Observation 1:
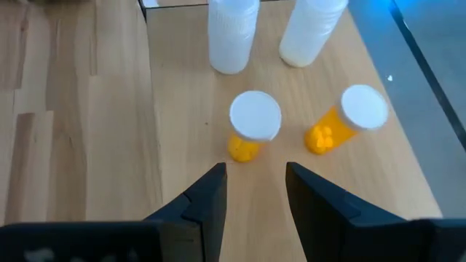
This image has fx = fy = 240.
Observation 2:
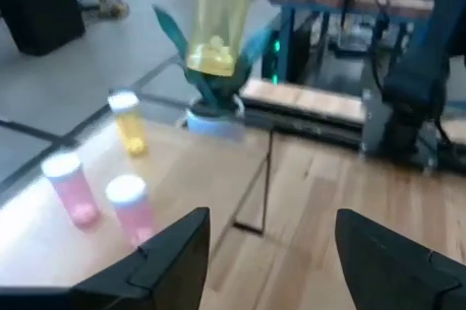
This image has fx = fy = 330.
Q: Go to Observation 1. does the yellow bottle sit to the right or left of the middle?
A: right
